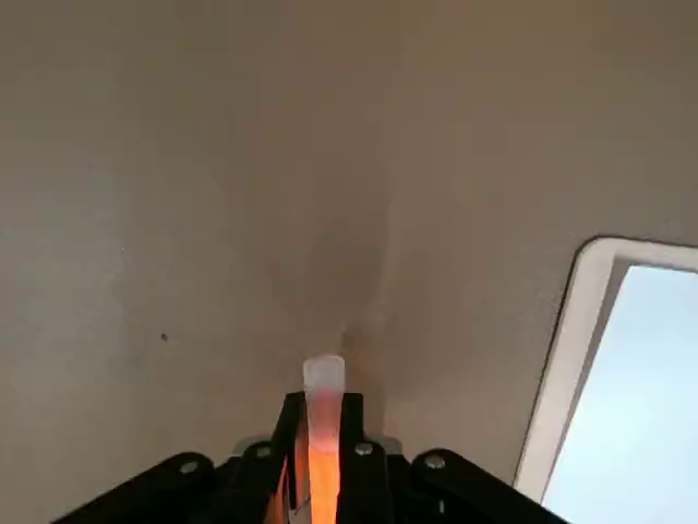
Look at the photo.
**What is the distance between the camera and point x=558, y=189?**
14.0 centimetres

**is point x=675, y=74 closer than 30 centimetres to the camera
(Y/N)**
Y

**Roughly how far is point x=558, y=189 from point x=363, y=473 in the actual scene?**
10.8 centimetres

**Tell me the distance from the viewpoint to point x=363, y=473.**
9.8 centimetres

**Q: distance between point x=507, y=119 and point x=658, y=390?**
11.4 centimetres

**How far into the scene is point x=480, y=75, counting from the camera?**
13.3 centimetres

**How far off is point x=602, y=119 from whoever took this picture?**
13.3 centimetres

